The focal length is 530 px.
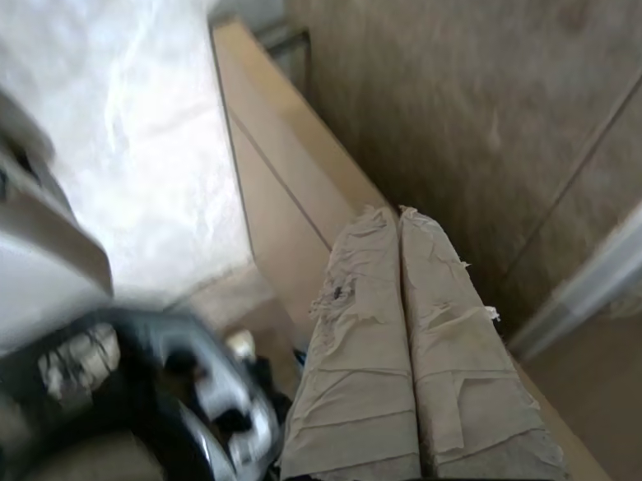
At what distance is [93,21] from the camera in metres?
0.743

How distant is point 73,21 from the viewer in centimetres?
72.9

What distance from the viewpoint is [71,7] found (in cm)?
71.5

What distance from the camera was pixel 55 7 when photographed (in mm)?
703

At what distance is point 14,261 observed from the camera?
0.577m

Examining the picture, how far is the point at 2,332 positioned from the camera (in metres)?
0.659
